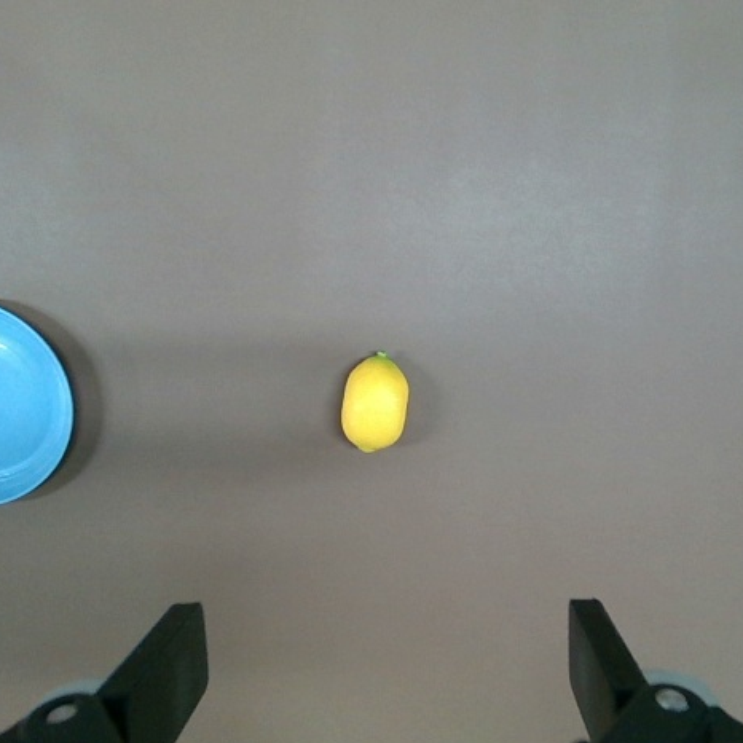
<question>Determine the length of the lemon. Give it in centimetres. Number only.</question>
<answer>9.4</answer>
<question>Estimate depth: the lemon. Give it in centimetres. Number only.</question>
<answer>54.3</answer>
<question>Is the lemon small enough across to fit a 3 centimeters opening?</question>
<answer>No.</answer>
